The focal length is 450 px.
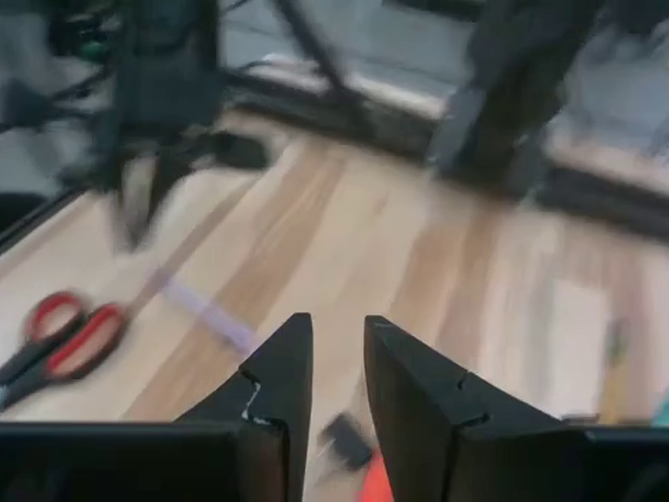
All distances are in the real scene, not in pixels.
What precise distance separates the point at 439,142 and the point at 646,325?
26.9cm

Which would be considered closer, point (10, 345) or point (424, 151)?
point (10, 345)

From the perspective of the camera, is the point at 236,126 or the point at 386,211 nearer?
the point at 386,211

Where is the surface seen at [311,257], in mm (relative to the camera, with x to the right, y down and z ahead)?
(-22, 6, 416)

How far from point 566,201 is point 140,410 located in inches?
18.26

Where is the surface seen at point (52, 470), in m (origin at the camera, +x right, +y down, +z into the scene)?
(-0.023, 0.018, 0.034)

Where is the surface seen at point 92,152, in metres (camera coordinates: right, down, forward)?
(-0.159, -0.065, 0.283)

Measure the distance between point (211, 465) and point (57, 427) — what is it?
0.041ft

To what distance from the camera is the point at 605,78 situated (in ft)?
9.581

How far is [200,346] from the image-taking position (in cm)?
33.4

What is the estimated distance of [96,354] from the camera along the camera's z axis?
0.308 m

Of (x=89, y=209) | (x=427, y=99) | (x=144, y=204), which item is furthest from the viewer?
(x=427, y=99)

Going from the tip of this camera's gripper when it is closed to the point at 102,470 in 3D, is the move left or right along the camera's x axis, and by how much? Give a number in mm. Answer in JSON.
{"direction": "left", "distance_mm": 19}

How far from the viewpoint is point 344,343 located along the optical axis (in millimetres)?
355

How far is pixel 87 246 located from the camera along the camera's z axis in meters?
0.386

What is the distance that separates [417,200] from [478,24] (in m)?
0.176

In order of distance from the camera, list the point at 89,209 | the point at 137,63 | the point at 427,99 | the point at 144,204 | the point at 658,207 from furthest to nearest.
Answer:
the point at 427,99 > the point at 658,207 > the point at 89,209 > the point at 144,204 > the point at 137,63

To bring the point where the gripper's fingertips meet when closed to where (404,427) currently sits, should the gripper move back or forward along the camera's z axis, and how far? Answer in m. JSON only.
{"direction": "back", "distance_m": 0.031}

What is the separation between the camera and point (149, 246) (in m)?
0.397

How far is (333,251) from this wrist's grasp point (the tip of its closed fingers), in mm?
315

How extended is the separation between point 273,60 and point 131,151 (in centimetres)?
42.8

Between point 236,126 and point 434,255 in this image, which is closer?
point 434,255

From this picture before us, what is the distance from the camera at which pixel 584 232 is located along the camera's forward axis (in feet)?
1.623

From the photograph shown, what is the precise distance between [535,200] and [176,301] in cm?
39.3

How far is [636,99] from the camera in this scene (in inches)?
108.37

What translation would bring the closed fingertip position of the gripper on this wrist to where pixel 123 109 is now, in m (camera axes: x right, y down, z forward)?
(-0.138, -0.111, 0.172)

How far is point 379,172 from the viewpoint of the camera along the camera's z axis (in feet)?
1.723
